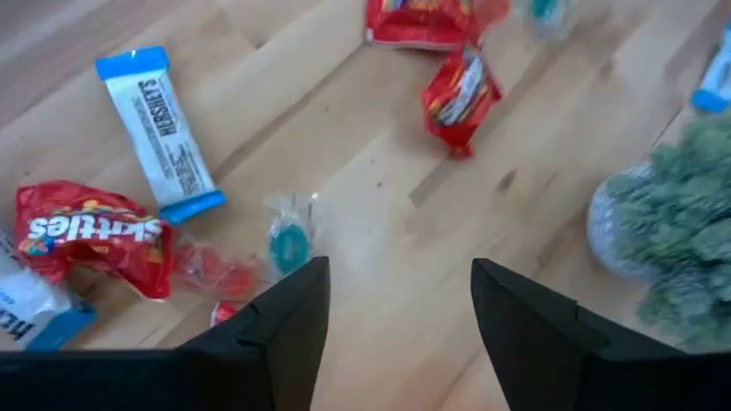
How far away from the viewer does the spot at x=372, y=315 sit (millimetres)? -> About 244 millimetres from the camera.
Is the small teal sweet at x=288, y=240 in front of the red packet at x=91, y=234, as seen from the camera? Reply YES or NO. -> NO
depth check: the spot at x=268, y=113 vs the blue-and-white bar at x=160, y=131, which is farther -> The spot at x=268, y=113 is deeper.
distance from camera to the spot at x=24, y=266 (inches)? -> Approximately 6.6 inches.
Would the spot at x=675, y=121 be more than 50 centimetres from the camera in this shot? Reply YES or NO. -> NO
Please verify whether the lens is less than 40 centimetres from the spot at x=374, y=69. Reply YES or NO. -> YES
